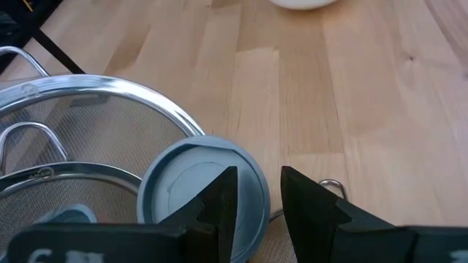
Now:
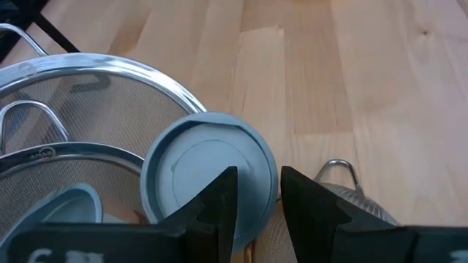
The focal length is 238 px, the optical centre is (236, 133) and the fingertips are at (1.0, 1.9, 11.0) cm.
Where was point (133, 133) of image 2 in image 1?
[131, 152]
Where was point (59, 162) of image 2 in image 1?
[57, 182]
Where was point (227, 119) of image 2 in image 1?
[222, 143]
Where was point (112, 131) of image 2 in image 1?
[111, 150]
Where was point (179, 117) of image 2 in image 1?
[177, 138]
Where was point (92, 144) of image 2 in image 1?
[90, 164]
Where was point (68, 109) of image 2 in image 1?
[65, 128]
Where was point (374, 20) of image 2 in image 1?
[364, 44]
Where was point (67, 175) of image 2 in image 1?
[64, 195]
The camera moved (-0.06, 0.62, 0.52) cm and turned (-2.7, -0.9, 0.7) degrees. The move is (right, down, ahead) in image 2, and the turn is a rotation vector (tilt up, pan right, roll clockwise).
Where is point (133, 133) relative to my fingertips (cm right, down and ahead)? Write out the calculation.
Same point in image 1: (131, 152)
Lens distortion: small
Corrected for the turn = (131, 152) rotated by (2.7, 0.9, -0.7) degrees = (136, 142)
Shift in y = 142 - 133 = 9 px, too small to triangulate
Depth by eye ≈ 15.2 cm
Right of the camera = (x - centre x) · depth / focal length = (133 - 236) · 15.2 / 238 = -6.6 cm
Down from the camera = (y - centre y) · depth / focal length = (133 - 133) · 15.2 / 238 = 0.0 cm
Offset = (right, down, depth) - fingertips = (-6.6, 0.0, 15.2) - (1.0, 1.9, 11.0) = (-7.6, -1.9, 4.2) cm
Between the fingers? no
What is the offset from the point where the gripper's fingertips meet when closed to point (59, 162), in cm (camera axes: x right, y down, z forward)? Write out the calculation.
Same point in image 1: (57, 182)
Lens distortion: small
Corrected for the turn = (57, 182) rotated by (2.7, 0.9, -0.7) degrees = (65, 172)
Shift in y = 172 - 162 = 10 px
Pixels from centre = 172 - 133 = 39 px
Depth = (focal length · move down - pixels from centre · move ahead) / shift = (238 · 0.62 - 39 · 0.52) / 10 = (147.56 - 20.28) / 10 = 127.28 / 10 = 12.7 cm
Right of the camera = (x - centre x) · depth / focal length = (59 - 236) · 12.7 / 238 = -9.4 cm
Down from the camera = (y - centre y) · depth / focal length = (162 - 133) · 12.7 / 238 = 1.5 cm
Offset = (right, down, depth) - fingertips = (-9.4, 1.5, 12.7) - (1.0, 1.9, 11.0) = (-10.4, -0.4, 1.7) cm
Between the fingers? no
